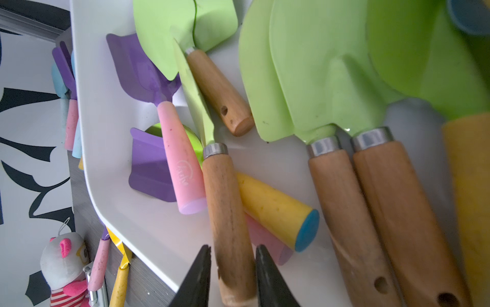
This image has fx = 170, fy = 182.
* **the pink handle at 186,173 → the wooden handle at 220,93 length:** 0.061 m.
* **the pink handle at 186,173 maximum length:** 0.097 m.
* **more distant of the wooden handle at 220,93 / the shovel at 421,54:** The wooden handle.
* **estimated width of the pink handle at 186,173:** 0.022 m.
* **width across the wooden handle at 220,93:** 0.022 m.
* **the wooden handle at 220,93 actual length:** 0.078 m.
